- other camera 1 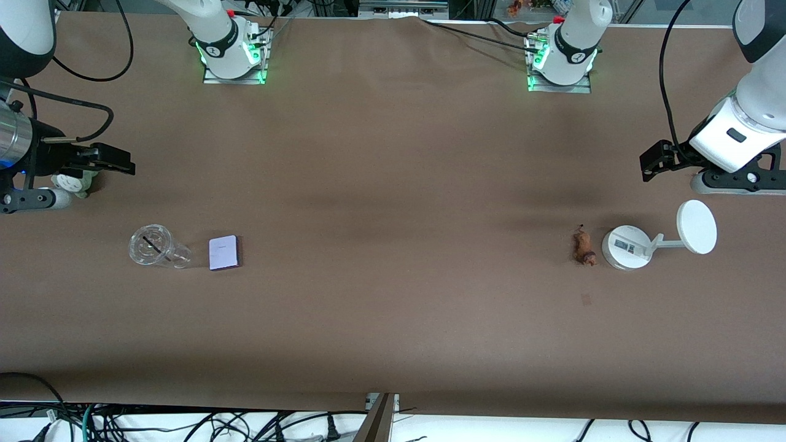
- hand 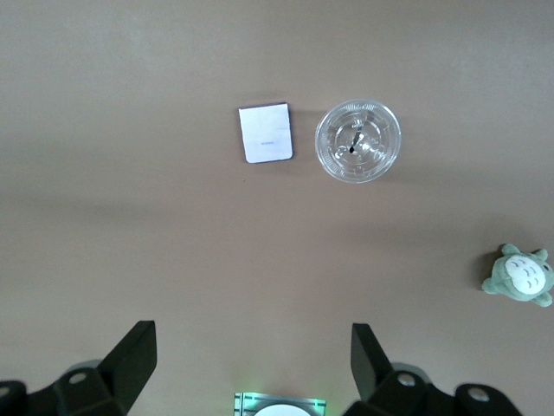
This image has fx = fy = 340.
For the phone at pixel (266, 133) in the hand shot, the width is 77 millimeters.
